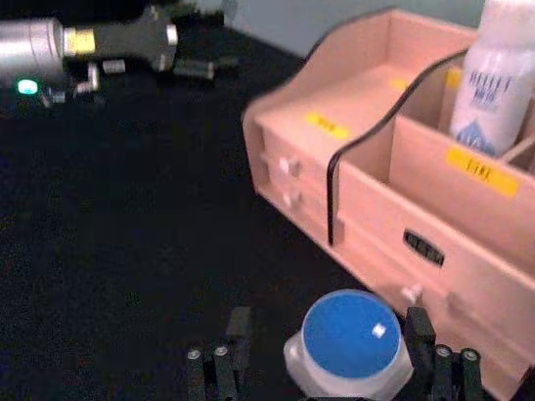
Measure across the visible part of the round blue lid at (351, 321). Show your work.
Actual size ≈ 5.0 cm
Opposite edges: (351, 290), (351, 378)
Apparent size = 378 − 290 = 88 px
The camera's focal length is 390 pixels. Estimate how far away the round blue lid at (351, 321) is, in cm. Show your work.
Distance from the camera = focal length × actual size / apparent size = 390 × 5.0 / 88 = 22.2 cm
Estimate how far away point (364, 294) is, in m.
0.226
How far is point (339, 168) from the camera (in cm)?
27.0
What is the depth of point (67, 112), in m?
0.536
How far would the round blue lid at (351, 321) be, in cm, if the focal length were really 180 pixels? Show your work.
Distance from the camera = focal length × actual size / apparent size = 180 × 5.0 / 88 = 10.2 cm
